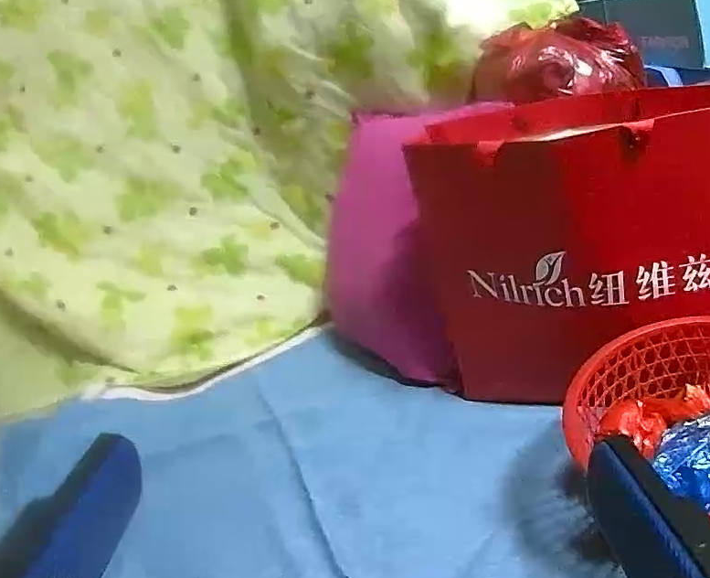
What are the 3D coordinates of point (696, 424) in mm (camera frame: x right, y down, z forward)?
(249, 100, 346)

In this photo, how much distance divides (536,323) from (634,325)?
103 millimetres

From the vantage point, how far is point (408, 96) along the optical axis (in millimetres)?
875

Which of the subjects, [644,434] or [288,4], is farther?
[288,4]

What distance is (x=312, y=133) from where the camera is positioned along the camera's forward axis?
1.052 metres

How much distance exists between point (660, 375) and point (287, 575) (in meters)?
0.416

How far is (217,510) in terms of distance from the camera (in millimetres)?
641

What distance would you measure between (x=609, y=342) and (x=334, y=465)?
0.357 meters

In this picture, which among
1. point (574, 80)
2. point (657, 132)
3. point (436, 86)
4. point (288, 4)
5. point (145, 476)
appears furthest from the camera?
point (288, 4)

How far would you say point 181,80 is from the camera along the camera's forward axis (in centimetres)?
113.6

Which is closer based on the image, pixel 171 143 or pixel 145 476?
pixel 145 476

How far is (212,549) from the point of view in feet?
1.895

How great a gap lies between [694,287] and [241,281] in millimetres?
895

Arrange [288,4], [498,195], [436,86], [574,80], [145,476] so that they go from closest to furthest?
[498,195]
[574,80]
[145,476]
[436,86]
[288,4]

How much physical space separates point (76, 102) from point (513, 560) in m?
1.191

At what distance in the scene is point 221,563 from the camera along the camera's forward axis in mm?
552

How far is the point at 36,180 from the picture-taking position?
107.6 cm

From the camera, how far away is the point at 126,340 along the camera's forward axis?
3.493ft

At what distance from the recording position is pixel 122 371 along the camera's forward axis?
1.056m

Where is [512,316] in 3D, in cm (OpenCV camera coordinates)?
(16.3, 2.9, 56.7)

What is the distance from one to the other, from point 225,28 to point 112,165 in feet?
1.293

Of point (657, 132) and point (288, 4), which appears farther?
point (288, 4)

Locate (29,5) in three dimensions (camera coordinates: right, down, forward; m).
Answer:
(-0.754, -0.651, 1.013)
